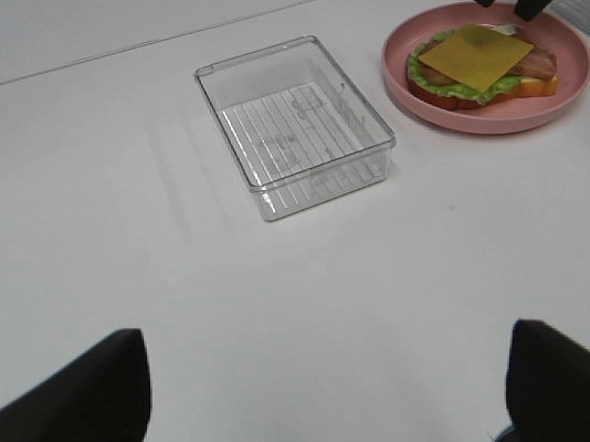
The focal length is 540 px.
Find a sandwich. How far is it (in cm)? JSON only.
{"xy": [471, 66], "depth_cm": 54.7}
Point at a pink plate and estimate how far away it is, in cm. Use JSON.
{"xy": [515, 115], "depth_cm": 53.9}
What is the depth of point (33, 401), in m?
0.086
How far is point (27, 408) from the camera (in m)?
0.085
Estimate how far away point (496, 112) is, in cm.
54.3
